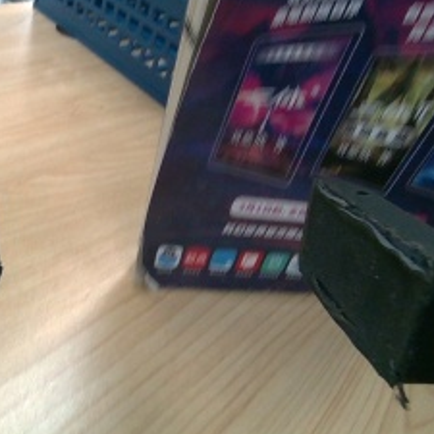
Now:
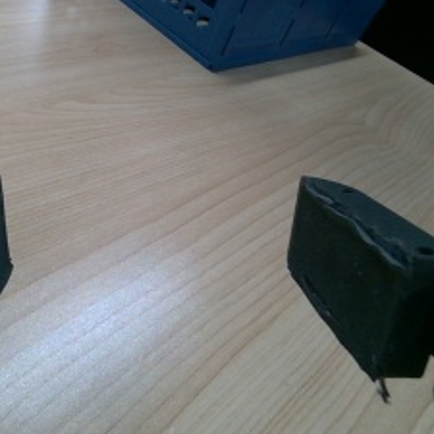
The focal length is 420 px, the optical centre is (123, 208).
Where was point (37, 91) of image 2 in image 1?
[12, 168]
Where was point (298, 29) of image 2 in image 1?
hidden
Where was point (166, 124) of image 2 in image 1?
[141, 190]
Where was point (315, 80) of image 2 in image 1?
hidden
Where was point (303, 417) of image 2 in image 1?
out of view
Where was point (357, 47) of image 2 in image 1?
hidden
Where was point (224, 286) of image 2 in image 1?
[195, 367]
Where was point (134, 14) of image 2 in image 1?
[110, 70]
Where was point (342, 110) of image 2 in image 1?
hidden
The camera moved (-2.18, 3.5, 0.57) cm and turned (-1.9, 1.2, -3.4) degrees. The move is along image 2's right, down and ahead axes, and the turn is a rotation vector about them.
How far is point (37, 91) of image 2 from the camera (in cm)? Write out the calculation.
In image 1: (12, 168)
Lens distortion: small
With the camera's turn undone = (12, 168) rotated by (1.9, -1.2, 3.4) degrees = (5, 147)
Disparity in y = 147 - 91 = 56 px
Pixels from centre = 147 - 208 = -61 px
Depth = (focal length · move down - pixels from centre · move ahead) / disparity = (420 · 3.5 - (-61) · 0.57) / 56 = (1470 - (-34.77)) / 56 = 1504.77 / 56 = 26.9 cm
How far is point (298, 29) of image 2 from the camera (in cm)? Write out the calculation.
In image 1: hidden, so can't triangulate
Depth ≈ 38.0 cm
